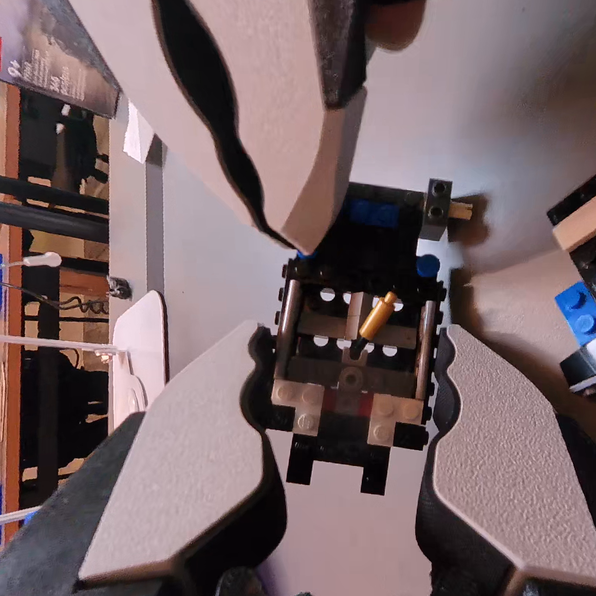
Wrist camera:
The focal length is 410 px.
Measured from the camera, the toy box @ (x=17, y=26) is 0.49 m away.
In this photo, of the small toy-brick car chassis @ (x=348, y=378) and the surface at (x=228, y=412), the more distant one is the small toy-brick car chassis @ (x=348, y=378).
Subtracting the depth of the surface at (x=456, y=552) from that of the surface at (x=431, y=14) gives 0.11 m.
